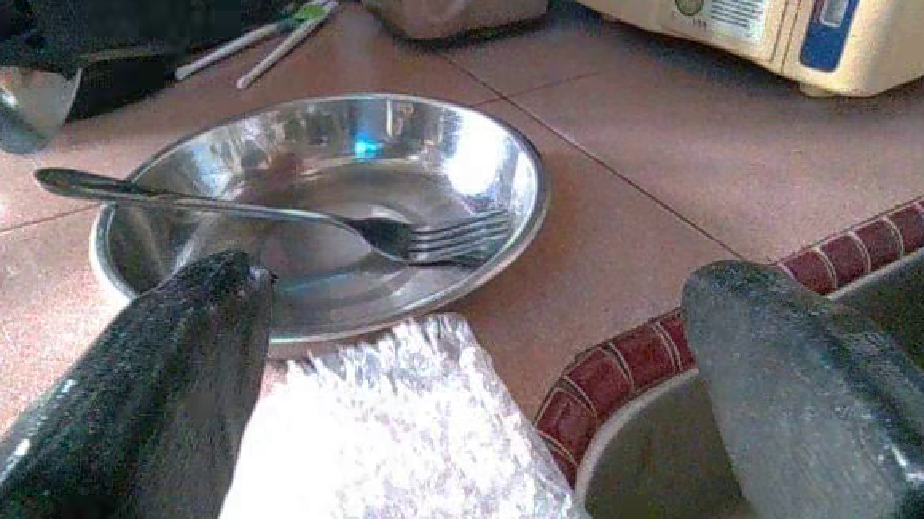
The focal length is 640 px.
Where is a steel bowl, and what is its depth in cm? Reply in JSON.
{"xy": [407, 158], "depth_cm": 29.0}
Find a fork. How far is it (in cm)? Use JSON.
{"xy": [467, 241], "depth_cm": 24.0}
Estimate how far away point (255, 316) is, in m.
0.092
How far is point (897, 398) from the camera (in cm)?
6.1
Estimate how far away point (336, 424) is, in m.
0.145
